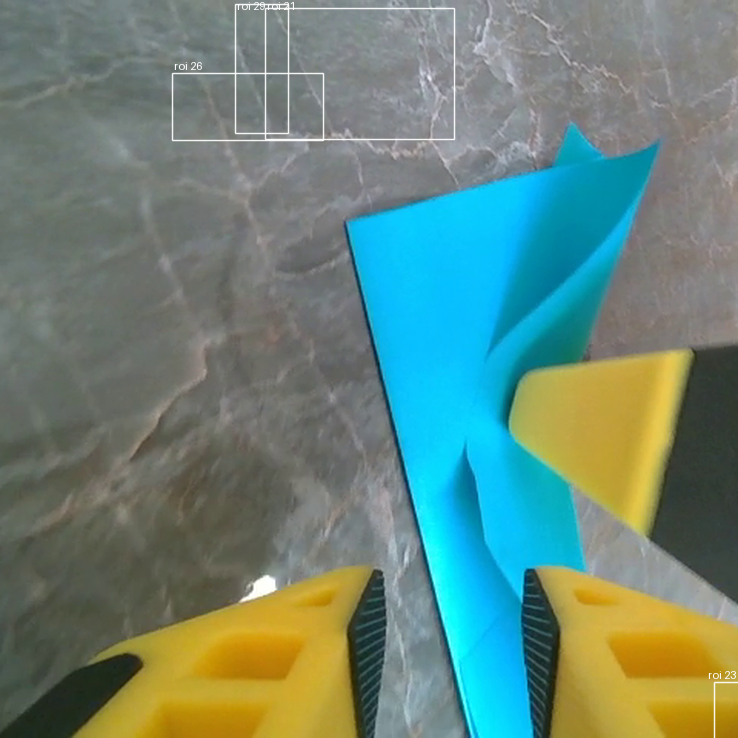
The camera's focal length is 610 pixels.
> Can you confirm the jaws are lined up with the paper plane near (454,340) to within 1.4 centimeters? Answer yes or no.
No.
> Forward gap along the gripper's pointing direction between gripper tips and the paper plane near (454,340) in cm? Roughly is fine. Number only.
4
